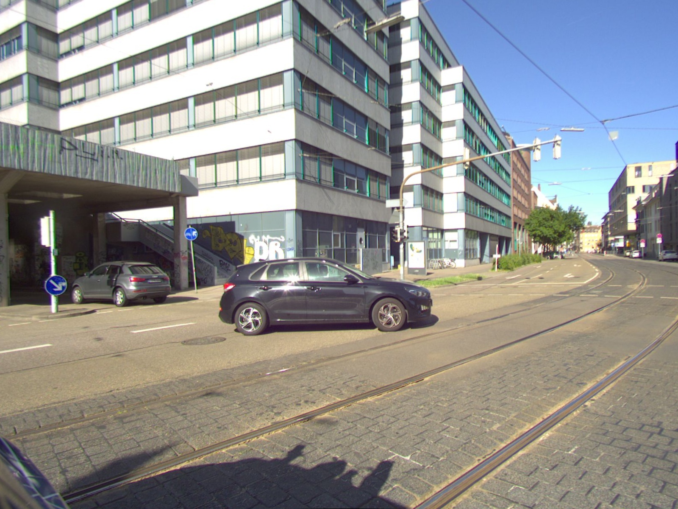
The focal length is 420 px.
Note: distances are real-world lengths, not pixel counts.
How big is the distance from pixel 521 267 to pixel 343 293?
142ft

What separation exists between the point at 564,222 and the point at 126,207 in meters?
76.4

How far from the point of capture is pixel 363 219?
30380 millimetres

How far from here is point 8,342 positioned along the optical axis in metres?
8.71

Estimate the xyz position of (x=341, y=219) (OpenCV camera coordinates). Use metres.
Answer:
(0.18, -2.23, 27.55)

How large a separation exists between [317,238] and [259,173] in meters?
4.93

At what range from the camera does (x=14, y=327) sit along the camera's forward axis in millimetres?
11564

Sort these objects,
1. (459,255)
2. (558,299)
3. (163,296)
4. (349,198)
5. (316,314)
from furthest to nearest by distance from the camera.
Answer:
(459,255)
(349,198)
(163,296)
(558,299)
(316,314)

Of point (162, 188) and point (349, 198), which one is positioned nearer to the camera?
point (162, 188)

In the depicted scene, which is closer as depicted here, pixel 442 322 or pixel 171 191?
pixel 442 322

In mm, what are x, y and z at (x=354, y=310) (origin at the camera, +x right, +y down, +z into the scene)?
(291, 1009, 7867)

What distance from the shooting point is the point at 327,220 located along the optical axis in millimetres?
26593

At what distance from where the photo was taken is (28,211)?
25.4m

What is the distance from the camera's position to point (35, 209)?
2491 cm

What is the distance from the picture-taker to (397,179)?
39792 millimetres

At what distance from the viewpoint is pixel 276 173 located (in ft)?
78.1

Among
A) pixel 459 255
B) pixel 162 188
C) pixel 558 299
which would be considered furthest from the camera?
pixel 459 255

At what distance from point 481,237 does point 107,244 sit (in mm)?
45158

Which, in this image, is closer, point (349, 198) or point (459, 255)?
point (349, 198)

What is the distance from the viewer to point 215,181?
85.5 ft

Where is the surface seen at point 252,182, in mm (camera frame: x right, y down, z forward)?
(-5014, -4059, 24677)

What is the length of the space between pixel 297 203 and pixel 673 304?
16944 mm

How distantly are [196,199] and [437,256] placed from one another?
28.2 m
